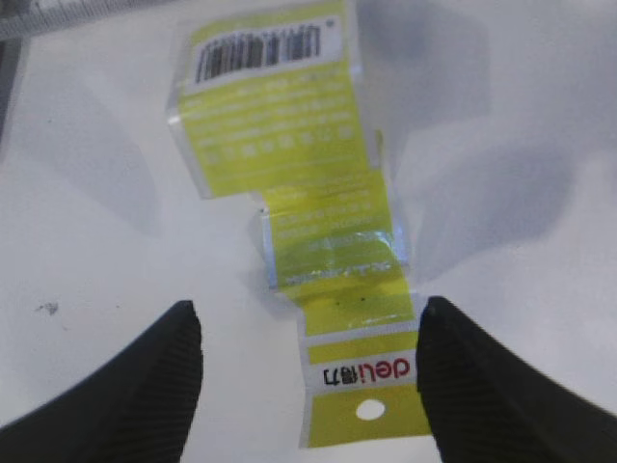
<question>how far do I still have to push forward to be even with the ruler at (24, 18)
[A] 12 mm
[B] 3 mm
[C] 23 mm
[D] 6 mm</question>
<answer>[C]</answer>
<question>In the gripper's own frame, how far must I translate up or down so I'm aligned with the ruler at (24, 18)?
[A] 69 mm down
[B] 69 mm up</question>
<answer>[B]</answer>
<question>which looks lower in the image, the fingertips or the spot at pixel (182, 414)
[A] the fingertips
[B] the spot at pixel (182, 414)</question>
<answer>[B]</answer>
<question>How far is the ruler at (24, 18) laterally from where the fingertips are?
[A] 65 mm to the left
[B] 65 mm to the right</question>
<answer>[A]</answer>
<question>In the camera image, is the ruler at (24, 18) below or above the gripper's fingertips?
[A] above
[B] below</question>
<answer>[A]</answer>
